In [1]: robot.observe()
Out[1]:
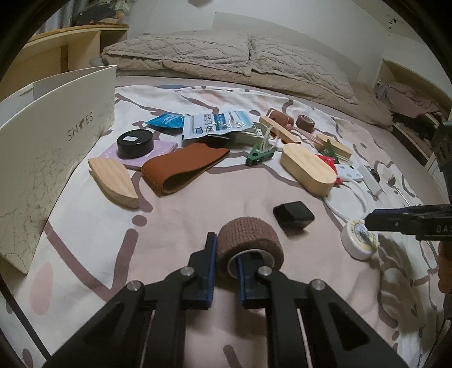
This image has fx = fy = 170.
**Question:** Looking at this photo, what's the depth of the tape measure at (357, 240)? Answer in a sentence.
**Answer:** Its depth is about 13.6 cm.

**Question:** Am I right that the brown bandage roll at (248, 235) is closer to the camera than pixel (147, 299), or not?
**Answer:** no

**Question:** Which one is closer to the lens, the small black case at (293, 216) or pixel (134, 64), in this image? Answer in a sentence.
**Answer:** The small black case at (293, 216) is in front.

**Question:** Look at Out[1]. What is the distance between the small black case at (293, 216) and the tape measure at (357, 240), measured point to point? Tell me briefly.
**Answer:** Close to 8.3 cm.

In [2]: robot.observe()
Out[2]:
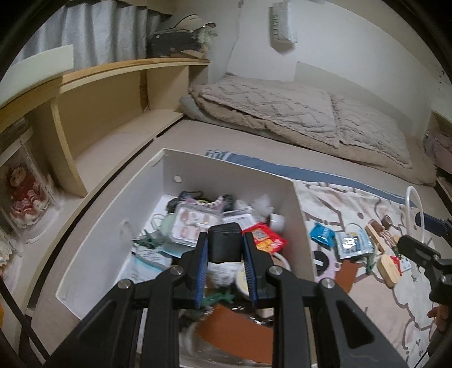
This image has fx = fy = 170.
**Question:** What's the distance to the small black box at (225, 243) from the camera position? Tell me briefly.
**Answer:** About 11.0 cm from the camera.

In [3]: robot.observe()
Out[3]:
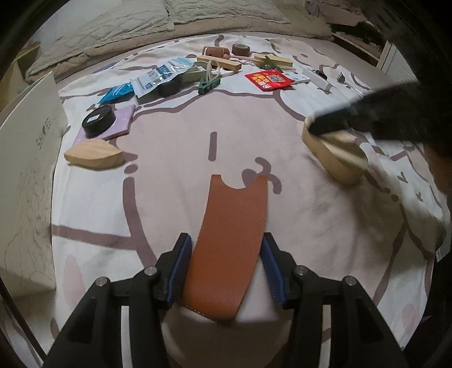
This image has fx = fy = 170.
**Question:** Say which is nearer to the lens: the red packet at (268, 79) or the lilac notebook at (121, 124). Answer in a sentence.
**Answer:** The lilac notebook is the nearer one.

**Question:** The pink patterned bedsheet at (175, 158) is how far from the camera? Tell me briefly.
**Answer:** About 15.1 cm from the camera.

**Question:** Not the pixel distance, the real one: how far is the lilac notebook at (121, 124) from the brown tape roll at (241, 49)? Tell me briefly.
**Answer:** Approximately 30.8 cm.

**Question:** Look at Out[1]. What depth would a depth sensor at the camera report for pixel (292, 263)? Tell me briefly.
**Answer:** 12.4 cm, roughly.

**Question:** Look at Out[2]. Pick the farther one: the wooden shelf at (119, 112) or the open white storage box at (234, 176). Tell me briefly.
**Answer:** Looks like the wooden shelf.

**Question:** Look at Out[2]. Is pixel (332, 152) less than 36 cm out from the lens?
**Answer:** no

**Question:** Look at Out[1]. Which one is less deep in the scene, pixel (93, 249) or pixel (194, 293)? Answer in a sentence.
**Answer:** Pixel (194, 293) is closer.

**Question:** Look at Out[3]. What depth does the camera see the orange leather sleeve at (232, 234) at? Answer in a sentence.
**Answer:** That's 11.5 cm.

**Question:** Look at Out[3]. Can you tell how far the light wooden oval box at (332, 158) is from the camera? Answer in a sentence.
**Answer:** The depth is 13.8 cm.

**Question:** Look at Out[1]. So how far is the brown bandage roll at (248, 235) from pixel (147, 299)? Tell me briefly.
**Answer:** approx 6.2 cm

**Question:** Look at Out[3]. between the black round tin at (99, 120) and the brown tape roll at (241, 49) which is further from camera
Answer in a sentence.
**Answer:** The brown tape roll is the farther one.

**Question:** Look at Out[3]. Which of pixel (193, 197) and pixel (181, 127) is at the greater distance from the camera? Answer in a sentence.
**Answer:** That's pixel (181, 127).

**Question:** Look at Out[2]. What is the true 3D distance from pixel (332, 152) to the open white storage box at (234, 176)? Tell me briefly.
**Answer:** 63.3 cm

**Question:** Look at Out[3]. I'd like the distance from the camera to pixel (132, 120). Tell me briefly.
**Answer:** Roughly 18.3 cm from the viewpoint.

